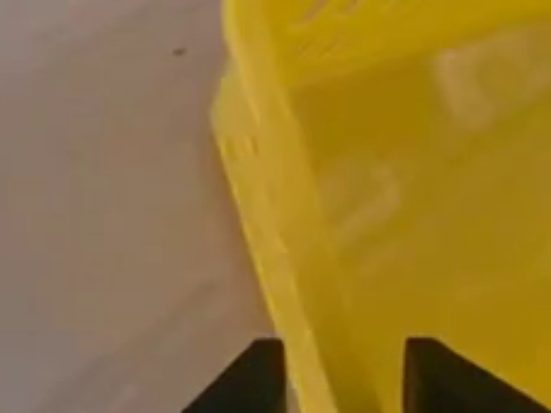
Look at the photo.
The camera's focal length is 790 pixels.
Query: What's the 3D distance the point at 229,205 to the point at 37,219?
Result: About 3.5 cm
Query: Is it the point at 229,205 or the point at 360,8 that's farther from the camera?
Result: The point at 229,205
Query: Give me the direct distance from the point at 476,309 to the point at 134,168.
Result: About 7.5 cm
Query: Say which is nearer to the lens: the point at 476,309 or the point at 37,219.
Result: The point at 37,219
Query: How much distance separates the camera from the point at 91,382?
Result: About 13.6 cm
